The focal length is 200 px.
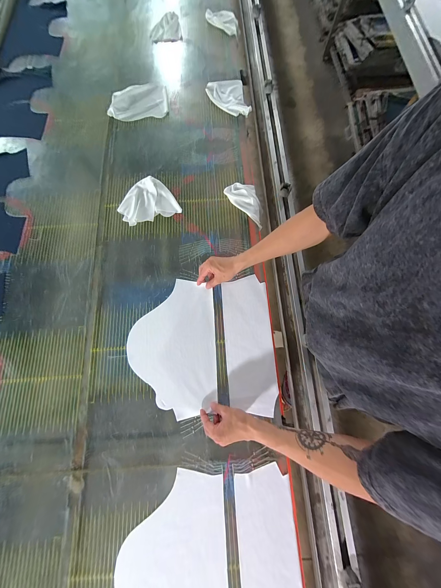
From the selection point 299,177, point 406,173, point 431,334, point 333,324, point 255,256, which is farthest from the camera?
point 299,177

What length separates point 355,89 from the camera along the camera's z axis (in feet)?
5.90

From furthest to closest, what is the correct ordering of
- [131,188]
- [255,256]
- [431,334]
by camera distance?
[131,188] > [255,256] > [431,334]

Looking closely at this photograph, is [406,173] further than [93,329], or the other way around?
[93,329]

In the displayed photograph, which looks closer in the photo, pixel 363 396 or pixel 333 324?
pixel 363 396

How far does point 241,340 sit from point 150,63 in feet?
4.18

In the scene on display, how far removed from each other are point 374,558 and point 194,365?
1.53 metres

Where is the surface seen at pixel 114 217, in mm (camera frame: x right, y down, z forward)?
(-369, -267, 713)

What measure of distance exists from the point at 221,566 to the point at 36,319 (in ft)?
2.64

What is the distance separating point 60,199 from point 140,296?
0.47m

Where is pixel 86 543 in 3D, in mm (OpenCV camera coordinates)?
(-331, 617, 504)

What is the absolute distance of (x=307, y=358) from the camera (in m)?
0.57

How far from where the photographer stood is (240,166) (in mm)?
764

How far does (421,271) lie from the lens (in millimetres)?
210

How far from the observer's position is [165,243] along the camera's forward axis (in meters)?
0.68

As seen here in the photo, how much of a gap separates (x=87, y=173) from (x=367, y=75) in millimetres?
2453

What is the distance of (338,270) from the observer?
0.34m

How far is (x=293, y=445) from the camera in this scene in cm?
39.8

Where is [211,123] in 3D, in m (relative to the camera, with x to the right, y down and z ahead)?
(-0.037, -0.691, 0.828)

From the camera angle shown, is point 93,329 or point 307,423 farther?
point 93,329

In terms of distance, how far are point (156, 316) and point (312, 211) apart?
49.3 cm

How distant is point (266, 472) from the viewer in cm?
51.9

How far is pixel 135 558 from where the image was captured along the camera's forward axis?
489 mm
